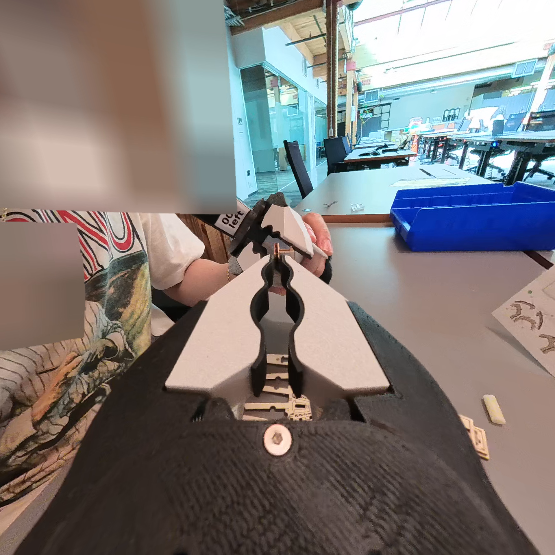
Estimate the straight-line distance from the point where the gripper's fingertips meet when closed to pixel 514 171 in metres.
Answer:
4.388

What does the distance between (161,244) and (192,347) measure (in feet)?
1.240

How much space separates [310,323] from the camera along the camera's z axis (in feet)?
0.276

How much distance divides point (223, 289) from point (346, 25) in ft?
21.224

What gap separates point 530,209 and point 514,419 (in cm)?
42.7

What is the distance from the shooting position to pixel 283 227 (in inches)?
6.87

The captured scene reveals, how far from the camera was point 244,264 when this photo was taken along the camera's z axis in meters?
0.218

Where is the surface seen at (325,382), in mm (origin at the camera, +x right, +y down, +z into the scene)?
(14, 30, 66)

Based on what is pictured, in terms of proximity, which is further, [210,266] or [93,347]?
[210,266]

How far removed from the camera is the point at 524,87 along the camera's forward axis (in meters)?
4.556

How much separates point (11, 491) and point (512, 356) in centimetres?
56.2

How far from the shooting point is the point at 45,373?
0.827 feet

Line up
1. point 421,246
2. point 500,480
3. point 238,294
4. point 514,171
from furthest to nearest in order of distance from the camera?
point 514,171
point 421,246
point 500,480
point 238,294

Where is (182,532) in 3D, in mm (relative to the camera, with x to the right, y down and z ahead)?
(-16, 42, 38)

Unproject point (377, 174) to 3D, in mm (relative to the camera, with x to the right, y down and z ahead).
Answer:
(624, -642, 1452)

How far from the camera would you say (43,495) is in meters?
0.205

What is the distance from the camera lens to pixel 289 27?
4819 millimetres

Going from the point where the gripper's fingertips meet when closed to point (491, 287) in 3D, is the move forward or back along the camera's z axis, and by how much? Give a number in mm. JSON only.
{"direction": "forward", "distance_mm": 244}

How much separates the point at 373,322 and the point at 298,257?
16.4 centimetres

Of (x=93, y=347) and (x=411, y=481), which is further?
(x=93, y=347)

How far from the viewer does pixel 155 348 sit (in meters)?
0.074

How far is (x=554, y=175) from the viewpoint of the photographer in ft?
11.415

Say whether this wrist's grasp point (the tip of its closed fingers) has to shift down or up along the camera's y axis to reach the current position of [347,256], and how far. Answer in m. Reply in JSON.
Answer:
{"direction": "up", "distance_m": 0.036}

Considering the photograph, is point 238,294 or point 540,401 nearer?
point 238,294

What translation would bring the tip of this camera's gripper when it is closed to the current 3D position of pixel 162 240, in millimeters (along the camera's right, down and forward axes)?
(-198, -50, 248)

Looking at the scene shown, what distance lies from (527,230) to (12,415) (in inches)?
32.76

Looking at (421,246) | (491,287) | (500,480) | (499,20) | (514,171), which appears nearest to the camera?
(500,480)
